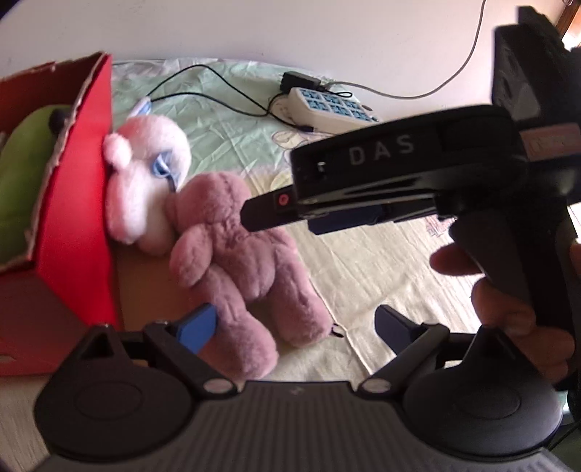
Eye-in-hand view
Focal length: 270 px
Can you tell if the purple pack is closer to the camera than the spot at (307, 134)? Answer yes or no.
I don't see the purple pack anywhere in the frame.
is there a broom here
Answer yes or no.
No.
Can you tell how far the spot at (286, 38) is from the camera? Round it.
Close to 47 cm.
Camera-to-spot at (202, 82) range? Round it.
Its depth is about 38 cm.
